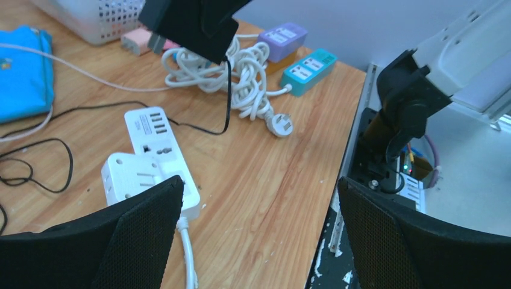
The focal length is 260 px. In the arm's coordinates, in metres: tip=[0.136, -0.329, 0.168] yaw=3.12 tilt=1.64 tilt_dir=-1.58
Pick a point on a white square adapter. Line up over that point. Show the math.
White square adapter: pixel (132, 171)
Spot straight below the gripper: (229, 272)
Error right in the image: about -0.105 m
Error up in the image: about 0.060 m
Image right, in the arm's axes = (cos(yaw), sin(yaw)) = (cos(3.12), sin(3.12)) = (-1.000, 0.022)
Image up, in the arm's axes = (-sin(yaw), cos(yaw)) = (-0.022, -1.000)
Move = error right * image right + error up * image up = -0.105 * (-1.000, 0.022) + 0.060 * (-0.022, -1.000) = (0.104, -0.062) m
New position = tip + move = (0.136, -0.329) + (0.104, -0.062) = (0.240, -0.391) m
Length of the move = sqrt(0.104^2 + (-0.062)^2) = 0.121 m
Lined up to begin with (within 0.02 m)? 0.121 >= 0.02, so no
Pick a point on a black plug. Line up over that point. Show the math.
Black plug: pixel (192, 22)
Spot straight below the gripper: (229, 272)
Error right in the image: about -0.063 m
Error up in the image: about 0.123 m
Image right, in the arm's axes = (cos(yaw), sin(yaw)) = (cos(3.12), sin(3.12)) = (-1.000, 0.022)
Image up, in the arm's axes = (-sin(yaw), cos(yaw)) = (-0.022, -1.000)
Move = error right * image right + error up * image up = -0.063 * (-1.000, 0.022) + 0.123 * (-0.022, -1.000) = (0.060, -0.124) m
New position = tip + move = (0.136, -0.329) + (0.060, -0.124) = (0.196, -0.453) m
Length of the move = sqrt(0.060^2 + (-0.124)^2) = 0.138 m
Lined up to begin with (within 0.02 m)? 0.138 >= 0.02, so no
